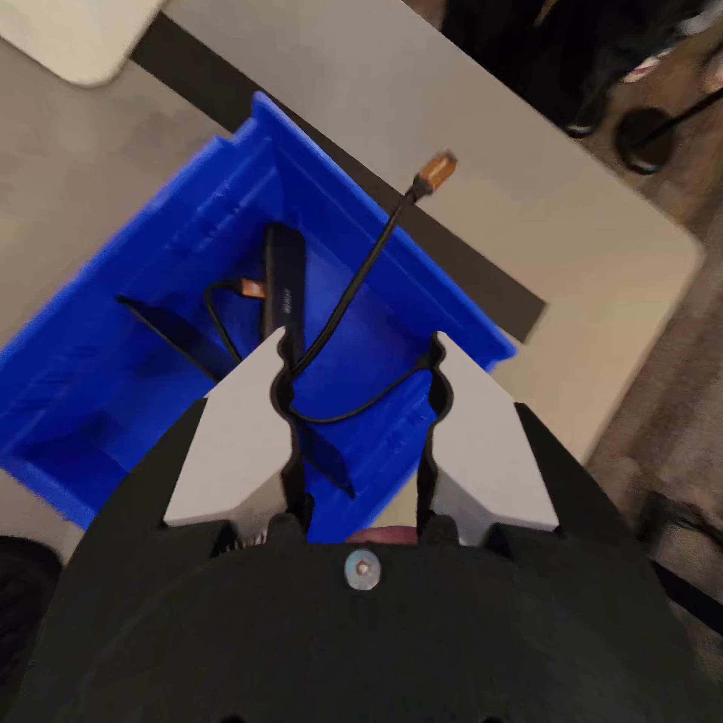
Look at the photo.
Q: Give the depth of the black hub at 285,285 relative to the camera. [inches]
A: It's 10 in away.
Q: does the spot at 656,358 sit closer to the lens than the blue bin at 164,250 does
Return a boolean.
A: False
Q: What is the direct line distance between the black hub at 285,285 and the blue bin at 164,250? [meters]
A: I'd say 0.09 m.
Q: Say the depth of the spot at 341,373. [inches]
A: Depth: 11 in.
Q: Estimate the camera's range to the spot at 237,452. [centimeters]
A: Approximately 7 cm.
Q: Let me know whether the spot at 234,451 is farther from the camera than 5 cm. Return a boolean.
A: True
